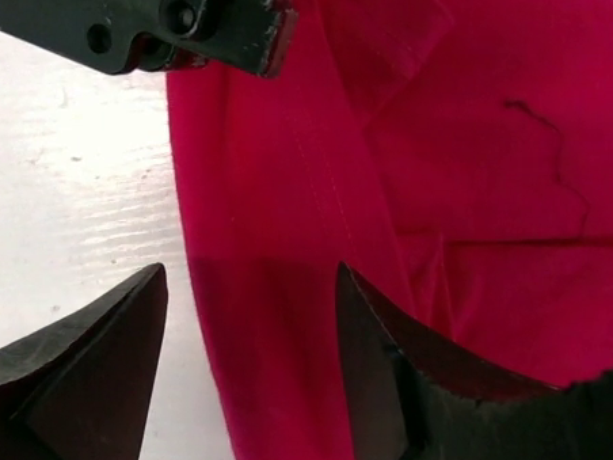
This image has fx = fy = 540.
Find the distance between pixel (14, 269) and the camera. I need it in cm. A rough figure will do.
19
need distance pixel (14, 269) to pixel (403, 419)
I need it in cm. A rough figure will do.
16
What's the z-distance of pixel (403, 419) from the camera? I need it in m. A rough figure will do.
0.07
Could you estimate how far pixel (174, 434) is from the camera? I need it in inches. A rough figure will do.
8
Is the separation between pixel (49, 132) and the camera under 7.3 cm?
no
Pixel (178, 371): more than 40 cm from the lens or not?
no
